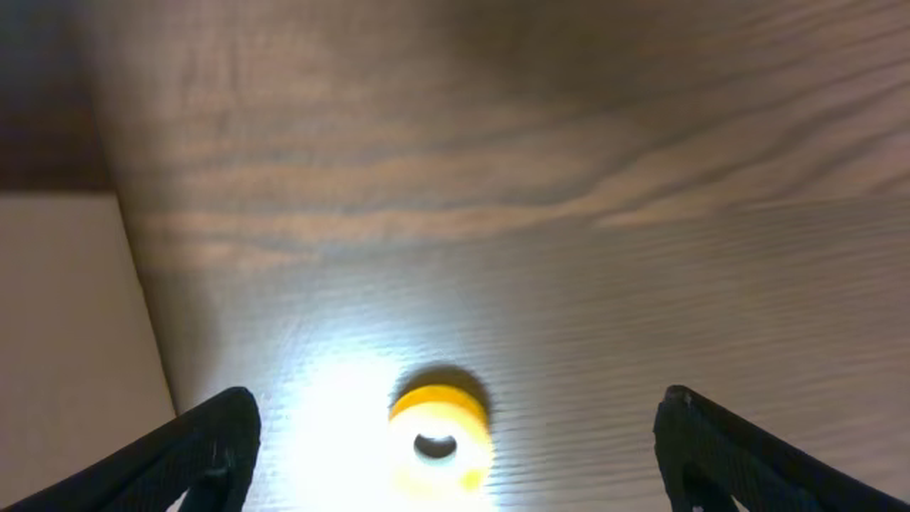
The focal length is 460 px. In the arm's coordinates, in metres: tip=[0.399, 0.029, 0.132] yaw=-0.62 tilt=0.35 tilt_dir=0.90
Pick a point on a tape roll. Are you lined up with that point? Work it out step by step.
Tape roll: pixel (437, 413)
Where the gripper would land: (447, 301)
Gap right in the image ≈ -0.005 m
Gap up in the image ≈ -0.053 m
Image right, in the arm's axes = (cos(yaw), sin(yaw)) = (cos(-0.62), sin(-0.62)) = (0.814, -0.581)
Image up, in the arm's axes = (-sin(yaw), cos(yaw)) = (0.581, 0.814)
Move = gap right × image right + gap up × image up = -0.005 × (0.814, -0.581) + (-0.053) × (0.581, 0.814) = (-0.035, -0.040) m
Target = tip + move = (0.399, 0.029) + (-0.035, -0.040) = (0.364, -0.011) m
Length of the move = √((-0.035)² + (-0.040)²) = 0.053 m
Lined up (within 0.02 m)? 0.053 ≥ 0.02, so no
